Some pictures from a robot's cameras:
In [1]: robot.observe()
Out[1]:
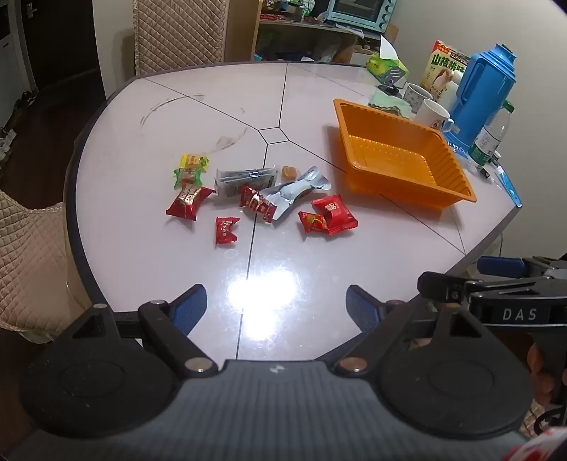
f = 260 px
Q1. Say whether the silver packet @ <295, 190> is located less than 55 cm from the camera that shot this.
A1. yep

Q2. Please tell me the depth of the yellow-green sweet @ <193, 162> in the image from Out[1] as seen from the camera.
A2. 38.1 cm

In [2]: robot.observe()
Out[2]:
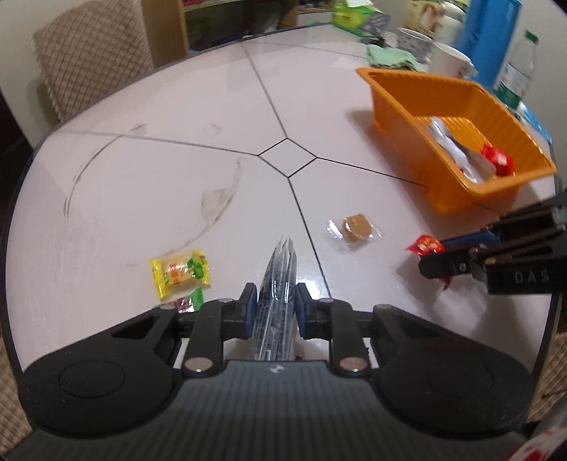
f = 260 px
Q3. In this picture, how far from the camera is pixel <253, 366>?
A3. 6.0 cm

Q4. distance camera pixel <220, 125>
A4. 30.2 cm

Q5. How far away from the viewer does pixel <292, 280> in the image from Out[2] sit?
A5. 14.4 cm

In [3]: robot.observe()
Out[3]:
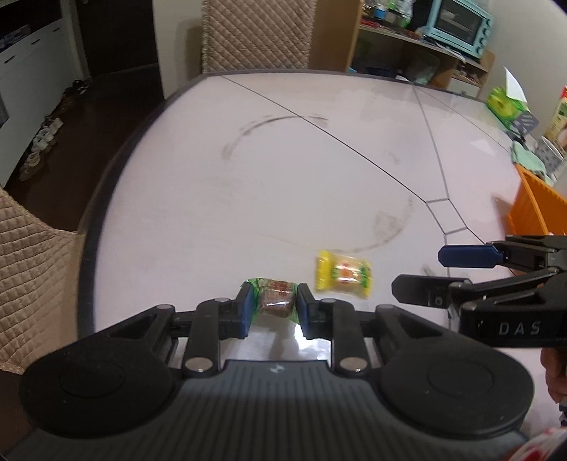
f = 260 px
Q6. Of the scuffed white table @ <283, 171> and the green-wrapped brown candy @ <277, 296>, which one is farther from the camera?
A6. the scuffed white table

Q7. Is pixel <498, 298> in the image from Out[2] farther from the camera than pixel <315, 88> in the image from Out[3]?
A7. nope

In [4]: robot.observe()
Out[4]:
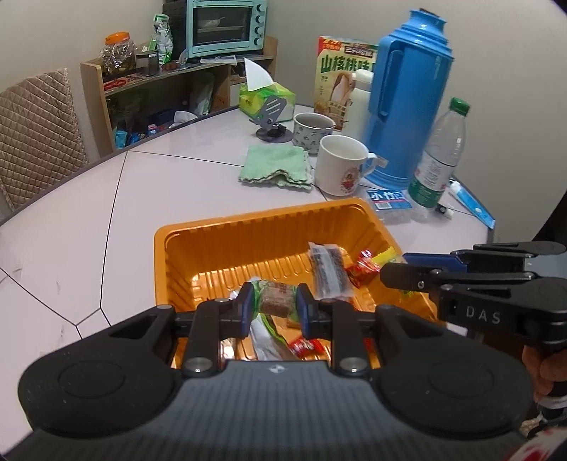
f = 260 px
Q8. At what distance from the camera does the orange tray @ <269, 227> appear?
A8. 31.3 cm

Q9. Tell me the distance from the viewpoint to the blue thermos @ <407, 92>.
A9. 36.0 cm

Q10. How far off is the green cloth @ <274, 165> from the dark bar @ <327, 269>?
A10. 22.6 cm

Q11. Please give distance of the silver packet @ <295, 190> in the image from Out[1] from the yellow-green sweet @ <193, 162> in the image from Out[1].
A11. 16.2 cm

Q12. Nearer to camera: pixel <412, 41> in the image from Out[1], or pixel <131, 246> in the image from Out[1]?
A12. pixel <131, 246> in the image from Out[1]

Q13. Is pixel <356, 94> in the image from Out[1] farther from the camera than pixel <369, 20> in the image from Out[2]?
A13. yep

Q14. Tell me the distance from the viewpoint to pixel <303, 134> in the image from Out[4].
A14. 50.6 cm

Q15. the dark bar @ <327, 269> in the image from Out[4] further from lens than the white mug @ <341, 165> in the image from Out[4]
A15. nope

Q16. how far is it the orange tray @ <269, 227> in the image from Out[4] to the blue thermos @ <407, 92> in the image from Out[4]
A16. 32.0 cm

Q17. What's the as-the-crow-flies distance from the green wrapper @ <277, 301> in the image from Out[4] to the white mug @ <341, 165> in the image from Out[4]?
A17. 30.6 cm

